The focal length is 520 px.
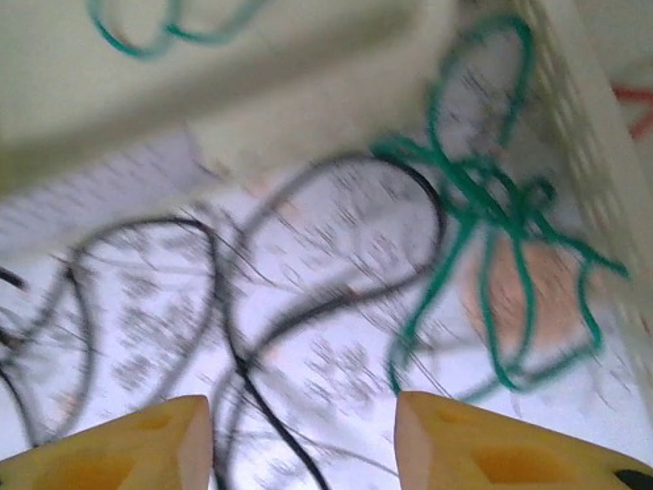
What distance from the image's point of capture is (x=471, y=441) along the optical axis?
74 millimetres

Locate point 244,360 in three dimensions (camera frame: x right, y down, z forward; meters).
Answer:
(-0.033, 0.045, 0.204)

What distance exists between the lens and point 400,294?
0.190 m

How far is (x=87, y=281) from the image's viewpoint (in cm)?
22.3

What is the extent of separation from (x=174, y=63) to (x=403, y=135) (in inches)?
4.01

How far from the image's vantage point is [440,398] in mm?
89

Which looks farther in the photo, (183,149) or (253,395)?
(253,395)

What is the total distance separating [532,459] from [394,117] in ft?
0.464

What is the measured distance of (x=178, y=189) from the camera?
125 millimetres

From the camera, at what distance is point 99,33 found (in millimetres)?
221

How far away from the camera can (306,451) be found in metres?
0.197

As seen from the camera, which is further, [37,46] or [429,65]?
[37,46]

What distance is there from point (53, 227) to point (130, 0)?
0.136m

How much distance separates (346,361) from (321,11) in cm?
13.5

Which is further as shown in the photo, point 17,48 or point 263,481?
point 17,48

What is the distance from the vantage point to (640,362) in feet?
0.536

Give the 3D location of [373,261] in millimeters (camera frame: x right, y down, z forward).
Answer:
(17, 6, 193)

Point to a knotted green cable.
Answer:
(491, 211)
